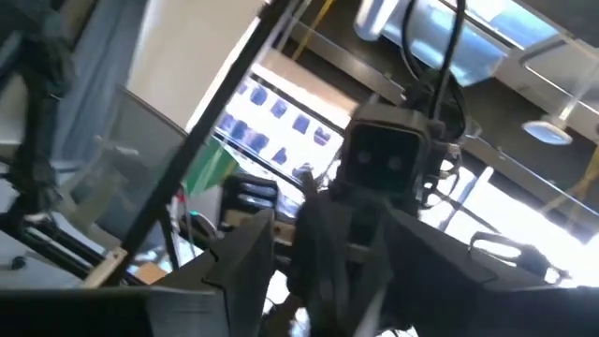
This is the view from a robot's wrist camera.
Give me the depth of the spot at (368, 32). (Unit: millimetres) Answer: That's 2859 millimetres.
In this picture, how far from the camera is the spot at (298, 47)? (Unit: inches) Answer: Its depth is about 141.8 inches.
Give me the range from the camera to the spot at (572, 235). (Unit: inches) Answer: The camera is 140.5 inches from the spot at (572, 235).
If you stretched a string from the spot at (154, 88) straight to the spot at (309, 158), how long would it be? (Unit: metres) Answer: Approximately 1.875 metres.
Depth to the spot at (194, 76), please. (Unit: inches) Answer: It's about 130.7 inches away.
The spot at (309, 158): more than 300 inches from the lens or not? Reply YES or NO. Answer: NO
